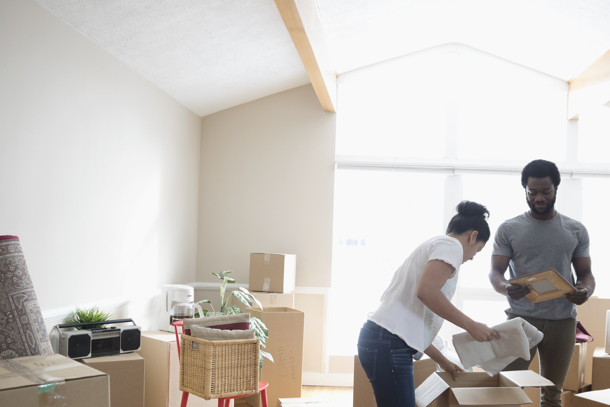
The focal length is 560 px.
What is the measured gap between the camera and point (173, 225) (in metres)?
4.61

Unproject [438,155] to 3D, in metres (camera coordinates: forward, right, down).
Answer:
(5.00, 1.22, -0.44)

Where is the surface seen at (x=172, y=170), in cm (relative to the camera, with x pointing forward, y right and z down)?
(460, -103, -25)

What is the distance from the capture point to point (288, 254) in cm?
481

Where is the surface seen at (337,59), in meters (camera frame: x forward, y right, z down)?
(4.82, 0.28, -1.21)

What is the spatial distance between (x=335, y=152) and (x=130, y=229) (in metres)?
1.98

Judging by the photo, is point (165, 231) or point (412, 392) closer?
point (412, 392)

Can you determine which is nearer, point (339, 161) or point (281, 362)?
point (281, 362)

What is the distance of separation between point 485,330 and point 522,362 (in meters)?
0.68

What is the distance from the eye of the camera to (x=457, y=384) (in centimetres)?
214

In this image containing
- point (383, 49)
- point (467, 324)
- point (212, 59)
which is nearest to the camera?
point (467, 324)

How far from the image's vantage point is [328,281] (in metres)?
4.94

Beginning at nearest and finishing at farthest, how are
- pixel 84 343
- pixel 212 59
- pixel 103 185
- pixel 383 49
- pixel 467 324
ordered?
pixel 467 324 → pixel 84 343 → pixel 103 185 → pixel 212 59 → pixel 383 49

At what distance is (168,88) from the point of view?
4.40 metres

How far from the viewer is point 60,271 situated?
3.02 metres

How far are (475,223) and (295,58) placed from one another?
2.78 m

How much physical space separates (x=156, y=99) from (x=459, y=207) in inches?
112

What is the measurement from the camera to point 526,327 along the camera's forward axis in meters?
2.04

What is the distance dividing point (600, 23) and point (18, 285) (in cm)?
378

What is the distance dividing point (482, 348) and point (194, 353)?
1.54m

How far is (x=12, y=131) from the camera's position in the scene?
8.78 ft

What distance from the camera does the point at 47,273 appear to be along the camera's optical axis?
2.92 m

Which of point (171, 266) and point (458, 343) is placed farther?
point (171, 266)
